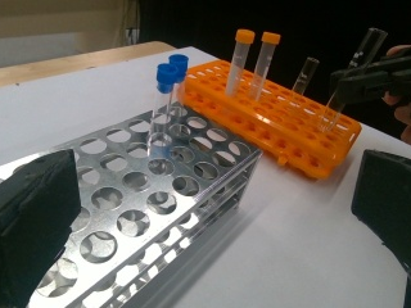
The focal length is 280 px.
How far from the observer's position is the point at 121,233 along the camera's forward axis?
0.494ft

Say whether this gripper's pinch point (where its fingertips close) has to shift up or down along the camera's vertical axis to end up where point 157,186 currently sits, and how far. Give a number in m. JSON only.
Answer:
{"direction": "down", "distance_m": 0.019}

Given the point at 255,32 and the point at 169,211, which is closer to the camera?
the point at 169,211

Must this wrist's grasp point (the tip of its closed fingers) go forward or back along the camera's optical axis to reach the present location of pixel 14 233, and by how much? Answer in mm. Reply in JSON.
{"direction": "back", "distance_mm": 55}

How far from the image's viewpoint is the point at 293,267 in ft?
0.81

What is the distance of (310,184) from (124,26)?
1796mm

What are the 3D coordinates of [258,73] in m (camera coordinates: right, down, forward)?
(0.068, -0.103, 0.364)

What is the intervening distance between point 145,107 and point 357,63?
265mm

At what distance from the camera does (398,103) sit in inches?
11.57

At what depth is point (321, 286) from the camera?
0.786 ft

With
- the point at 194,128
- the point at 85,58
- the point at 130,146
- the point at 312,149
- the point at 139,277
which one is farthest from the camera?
the point at 85,58

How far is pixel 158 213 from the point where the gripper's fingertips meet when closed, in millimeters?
75

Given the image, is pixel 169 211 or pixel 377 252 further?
pixel 377 252

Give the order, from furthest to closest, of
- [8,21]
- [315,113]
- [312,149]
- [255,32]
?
[8,21], [255,32], [315,113], [312,149]

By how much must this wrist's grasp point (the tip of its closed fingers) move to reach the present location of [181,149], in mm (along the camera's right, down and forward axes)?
(-21, -6, 108)

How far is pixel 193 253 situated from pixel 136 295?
0.06 meters

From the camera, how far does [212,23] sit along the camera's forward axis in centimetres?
132.9

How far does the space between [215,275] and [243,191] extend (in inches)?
3.17

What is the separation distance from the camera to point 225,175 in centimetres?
21.1

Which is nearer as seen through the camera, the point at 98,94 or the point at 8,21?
the point at 98,94

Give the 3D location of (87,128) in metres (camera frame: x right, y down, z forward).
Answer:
(-0.143, -0.031, 0.330)

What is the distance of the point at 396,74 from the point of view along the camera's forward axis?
0.25 meters

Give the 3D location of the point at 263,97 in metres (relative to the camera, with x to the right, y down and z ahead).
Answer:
(0.080, -0.077, 0.392)

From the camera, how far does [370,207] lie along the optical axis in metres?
0.09

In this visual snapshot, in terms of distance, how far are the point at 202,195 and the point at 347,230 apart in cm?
19.1

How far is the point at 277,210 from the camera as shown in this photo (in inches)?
11.75

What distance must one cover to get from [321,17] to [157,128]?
1.03 meters
